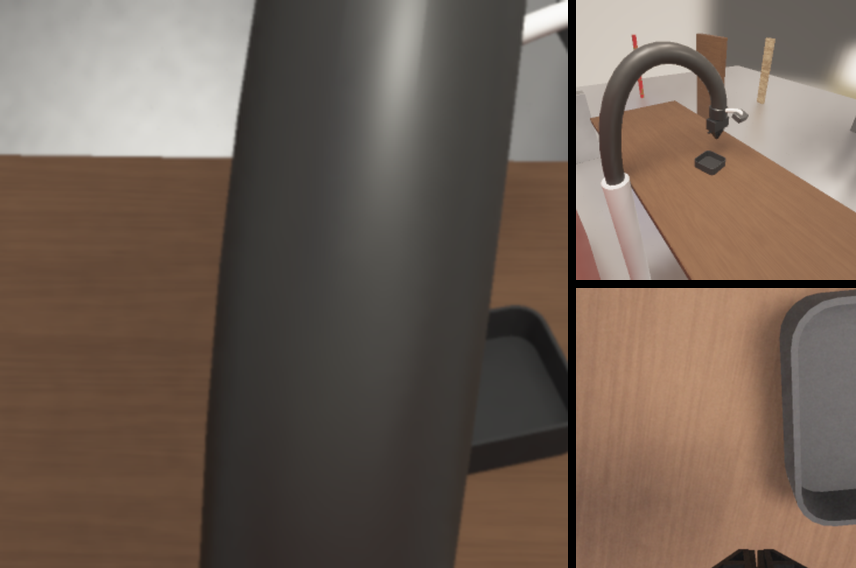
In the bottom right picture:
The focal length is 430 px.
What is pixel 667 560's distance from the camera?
0.242 metres

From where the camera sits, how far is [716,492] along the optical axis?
0.227 meters

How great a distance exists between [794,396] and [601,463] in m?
0.105

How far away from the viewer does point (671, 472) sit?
0.731ft

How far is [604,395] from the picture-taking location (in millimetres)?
208

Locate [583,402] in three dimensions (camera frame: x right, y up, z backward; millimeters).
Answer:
(-64, 12, -209)

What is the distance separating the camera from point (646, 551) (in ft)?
0.786

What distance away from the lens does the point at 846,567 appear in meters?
0.245

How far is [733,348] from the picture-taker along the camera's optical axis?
0.201 m

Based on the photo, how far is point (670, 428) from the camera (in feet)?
0.703

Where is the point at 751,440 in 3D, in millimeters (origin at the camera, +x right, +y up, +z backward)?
(18, -6, -217)

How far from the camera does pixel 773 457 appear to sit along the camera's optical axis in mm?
220

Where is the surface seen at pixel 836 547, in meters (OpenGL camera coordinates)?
(0.067, -0.067, -0.240)
